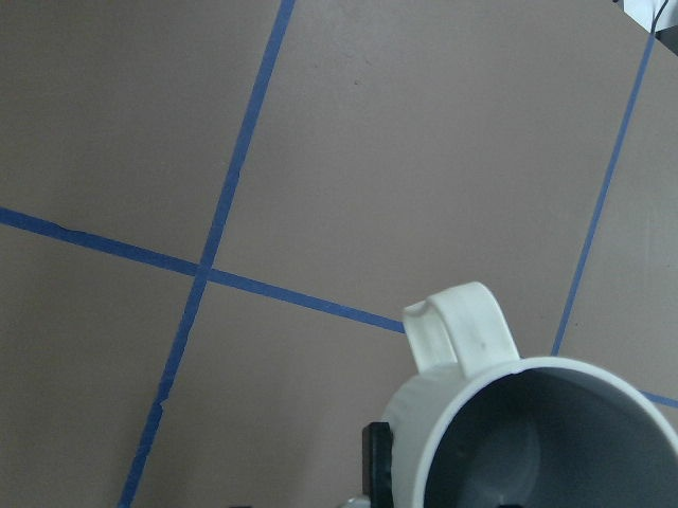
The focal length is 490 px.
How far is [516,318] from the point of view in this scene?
1.687 feet

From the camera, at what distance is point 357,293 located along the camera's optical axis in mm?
431

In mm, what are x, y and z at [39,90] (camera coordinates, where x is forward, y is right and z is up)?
(316, -193, 107)

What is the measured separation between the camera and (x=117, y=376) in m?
0.353

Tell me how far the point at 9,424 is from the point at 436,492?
0.961 ft

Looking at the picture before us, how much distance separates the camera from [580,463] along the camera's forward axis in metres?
0.180

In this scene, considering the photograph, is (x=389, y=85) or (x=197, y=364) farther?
(x=389, y=85)

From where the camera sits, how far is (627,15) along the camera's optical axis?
540 mm

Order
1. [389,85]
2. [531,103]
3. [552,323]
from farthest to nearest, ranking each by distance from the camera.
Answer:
1. [552,323]
2. [531,103]
3. [389,85]

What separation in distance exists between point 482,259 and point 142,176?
1.045 ft

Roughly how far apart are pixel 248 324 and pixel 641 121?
50.3cm

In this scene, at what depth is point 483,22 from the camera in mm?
458

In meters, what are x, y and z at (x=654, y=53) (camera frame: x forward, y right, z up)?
(0.565, 0.363, 0.235)

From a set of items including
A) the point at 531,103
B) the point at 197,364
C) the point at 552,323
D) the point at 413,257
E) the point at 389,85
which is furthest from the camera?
the point at 552,323

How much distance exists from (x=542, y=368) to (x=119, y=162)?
11.86 inches

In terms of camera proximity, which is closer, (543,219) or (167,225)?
(167,225)

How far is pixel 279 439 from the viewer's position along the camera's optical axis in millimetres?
412

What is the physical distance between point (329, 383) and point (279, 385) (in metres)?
0.047

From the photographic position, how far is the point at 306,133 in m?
0.396

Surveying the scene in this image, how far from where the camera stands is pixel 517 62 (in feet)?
1.576

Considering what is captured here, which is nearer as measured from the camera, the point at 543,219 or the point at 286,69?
the point at 286,69

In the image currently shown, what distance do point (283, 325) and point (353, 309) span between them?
0.212ft

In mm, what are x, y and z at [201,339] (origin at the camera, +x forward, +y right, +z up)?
(376, -105, -63)
